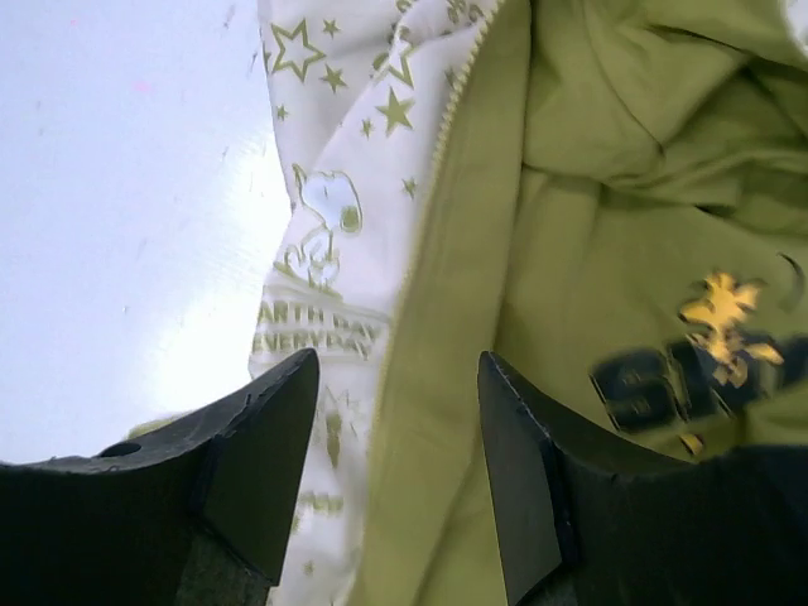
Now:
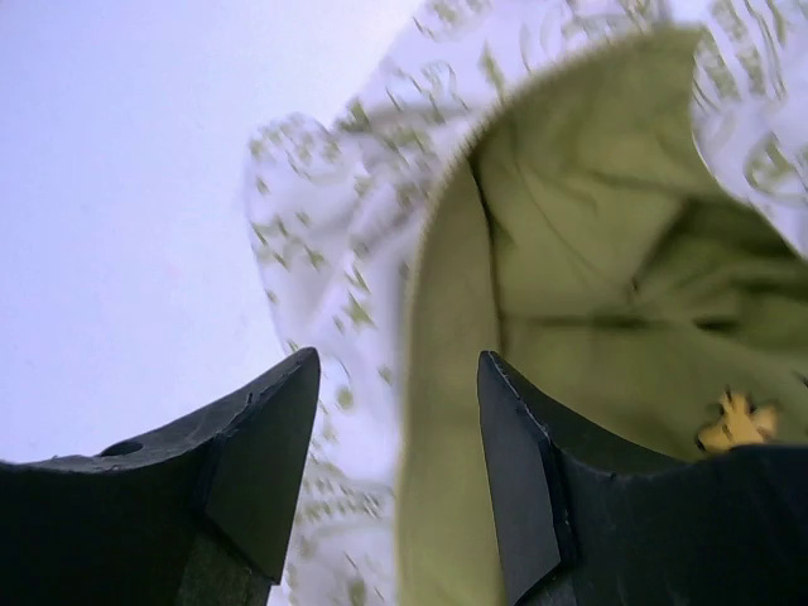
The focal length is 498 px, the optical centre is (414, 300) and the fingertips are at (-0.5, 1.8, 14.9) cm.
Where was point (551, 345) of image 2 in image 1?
[562, 207]
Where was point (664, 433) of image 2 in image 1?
[650, 305]
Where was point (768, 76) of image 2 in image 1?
out of view
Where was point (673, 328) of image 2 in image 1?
[681, 202]
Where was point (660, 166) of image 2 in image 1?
[734, 17]
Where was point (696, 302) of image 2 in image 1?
[713, 174]
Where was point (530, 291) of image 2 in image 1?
[561, 139]
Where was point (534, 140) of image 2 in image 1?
out of view
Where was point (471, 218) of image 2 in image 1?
[516, 54]
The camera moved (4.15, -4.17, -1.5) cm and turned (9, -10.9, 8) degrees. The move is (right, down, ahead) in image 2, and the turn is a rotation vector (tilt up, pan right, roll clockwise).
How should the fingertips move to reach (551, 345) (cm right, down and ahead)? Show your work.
Match in image 1: (562, 207)
Lens distortion: small
Corrected for the turn = (562, 207) rotated by (-9, 10.9, -8) degrees = (658, 255)
Shift in x = 658 − 551 = 107 px
Pixels from centre = 658 − 414 = 244 px
Depth = (focal length × move right − pixels from centre × move ahead) / shift = (498 × 4.15 − 244 × (-1.5)) / 107 = (2066.7 − (-366)) / 107 = 2432.7 / 107 = 22.7 cm
Right of the camera = (x − centre x) × depth / focal length = (551 − 414) × 22.7 / 498 = 6.2 cm
Down from the camera = (y − centre y) × depth / focal length = (345 − 300) × 22.7 / 498 = 2.1 cm
From the fingertips = (right, down, depth) − fingertips = (6.2, 2.1, 22.7) − (-0.5, 1.8, 14.9) = (6.7, 0.3, 7.8) cm
Between the fingers? no
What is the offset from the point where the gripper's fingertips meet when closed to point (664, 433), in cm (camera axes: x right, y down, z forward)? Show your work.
Match in image 1: (650, 305)
Lens distortion: small
Corrected for the turn = (650, 305) rotated by (-9, 10.9, -8) degrees = (786, 345)
Shift in x = 786 − 664 = 122 px
Pixels from centre = 786 − 414 = 372 px
Depth = (focal length × move right − pixels from centre × move ahead) / shift = (498 × 4.15 − 372 × (-1.5)) / 122 = (2066.7 − (-558)) / 122 = 2624.7 / 122 = 21.5 cm
Right of the camera ≈ 10.9 cm
Down from the camera ≈ 5.9 cm
From the fingertips = (right, down, depth) − fingertips = (10.9, 5.9, 21.5) − (-0.5, 1.8, 14.9) = (11.4, 4.1, 6.6) cm
Between the fingers? no
